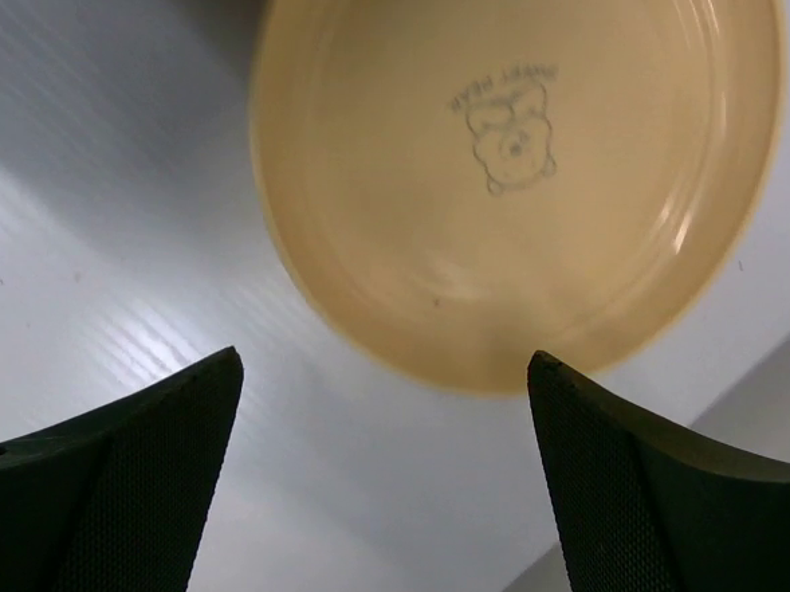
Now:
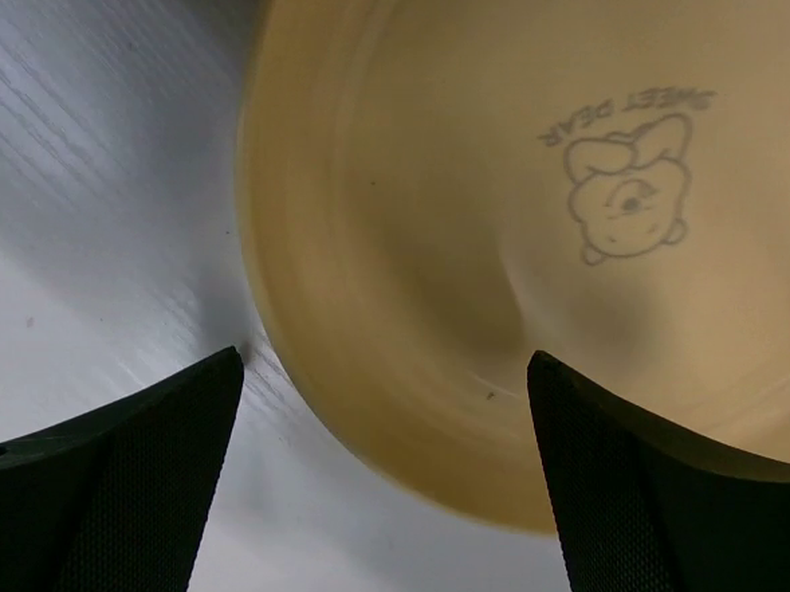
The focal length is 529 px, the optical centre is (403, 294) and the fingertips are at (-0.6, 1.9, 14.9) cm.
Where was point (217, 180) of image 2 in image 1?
[230, 150]
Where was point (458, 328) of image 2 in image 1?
[406, 249]
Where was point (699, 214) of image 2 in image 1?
[562, 152]
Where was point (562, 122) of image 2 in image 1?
[461, 94]
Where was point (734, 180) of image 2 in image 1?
[582, 127]
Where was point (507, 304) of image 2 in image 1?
[440, 228]
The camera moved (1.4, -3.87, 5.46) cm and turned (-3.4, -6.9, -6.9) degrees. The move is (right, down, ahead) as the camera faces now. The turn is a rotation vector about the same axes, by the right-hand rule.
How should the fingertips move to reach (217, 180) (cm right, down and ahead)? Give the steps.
Same point in image 1: (230, 150)
Lens distortion: small
Corrected for the turn = (230, 150) rotated by (3.4, 6.9, 6.9) degrees = (315, 105)
Shift in x = 315 - 217 = 98 px
Pixels from centre = 315 - 403 = -88 px
Depth = (focal length * move right - pixels from centre * move ahead) / shift = (529 * 1.4 - (-88) * 5.46) / 98 = (740.6 - (-480.48)) / 98 = 1221.08 / 98 = 12.5 cm
Right of the camera = (x - centre x) * depth / focal length = (217 - 403) * 12.5 / 529 = -4.4 cm
Down from the camera = (y - centre y) * depth / focal length = (180 - 294) * 12.5 / 529 = -2.7 cm
From the fingertips = (right, down, depth) - fingertips = (-4.4, -2.7, 12.5) - (-0.6, 1.9, 14.9) = (-3.8, -4.6, -2.4) cm
Would closing now pinch that exact spot? no
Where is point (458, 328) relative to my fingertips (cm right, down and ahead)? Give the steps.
Same point in image 1: (406, 249)
Lens distortion: small
Corrected for the turn = (406, 249) rotated by (3.4, 6.9, 6.9) degrees = (478, 221)
Shift in y = 221 - 328 = -107 px
Pixels from centre = 221 - 294 = -73 px
Depth = (focal length * move down - pixels from centre * move ahead) / shift = (529 * (-3.87) - (-73) * 5.46) / (-107) = (-2047.23 - (-398.58)) / (-107) = -1648.65 / (-107) = 15.4 cm
Right of the camera = (x - centre x) * depth / focal length = (458 - 403) * 15.4 / 529 = 1.6 cm
Down from the camera = (y - centre y) * depth / focal length = (328 - 294) * 15.4 / 529 = 1.0 cm
From the fingertips = (right, down, depth) - fingertips = (1.6, 1.0, 15.4) - (-0.6, 1.9, 14.9) = (2.2, -0.9, 0.5) cm
Would closing now pinch that exact spot? maybe
